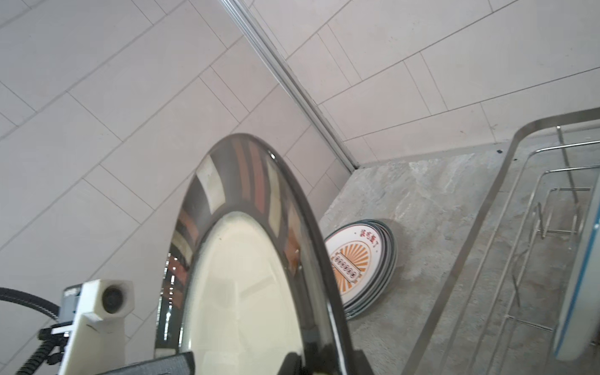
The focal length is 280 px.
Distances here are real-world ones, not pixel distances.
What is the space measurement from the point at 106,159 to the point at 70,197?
0.09 meters

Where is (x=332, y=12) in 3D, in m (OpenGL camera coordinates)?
(0.066, 0.315, -0.570)

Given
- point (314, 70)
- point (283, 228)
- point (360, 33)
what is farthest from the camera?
point (314, 70)

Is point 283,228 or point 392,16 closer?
point 283,228

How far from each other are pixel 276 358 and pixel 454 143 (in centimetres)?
59.3

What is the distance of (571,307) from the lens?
0.486 ft

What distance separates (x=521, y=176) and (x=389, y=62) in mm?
306

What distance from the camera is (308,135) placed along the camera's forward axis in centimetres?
81.3

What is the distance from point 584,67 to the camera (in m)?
0.37

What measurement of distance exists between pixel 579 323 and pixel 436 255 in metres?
0.27

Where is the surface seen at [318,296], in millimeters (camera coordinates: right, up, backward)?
(5, -28, -75)

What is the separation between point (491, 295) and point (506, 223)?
0.346ft

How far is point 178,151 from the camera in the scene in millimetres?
661

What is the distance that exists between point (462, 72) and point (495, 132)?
0.13 m

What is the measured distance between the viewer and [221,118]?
706 millimetres

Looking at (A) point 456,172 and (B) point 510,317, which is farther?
(A) point 456,172

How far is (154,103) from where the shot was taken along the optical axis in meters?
0.64

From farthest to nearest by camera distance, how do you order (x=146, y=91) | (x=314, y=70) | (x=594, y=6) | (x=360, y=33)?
(x=314, y=70) → (x=146, y=91) → (x=360, y=33) → (x=594, y=6)

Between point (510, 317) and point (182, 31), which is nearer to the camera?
point (510, 317)

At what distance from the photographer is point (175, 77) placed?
26.13 inches

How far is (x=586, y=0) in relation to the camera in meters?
0.33

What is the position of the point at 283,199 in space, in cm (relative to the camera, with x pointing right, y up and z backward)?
(-0.5, -0.4, -9.7)

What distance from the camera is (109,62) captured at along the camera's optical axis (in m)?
0.61
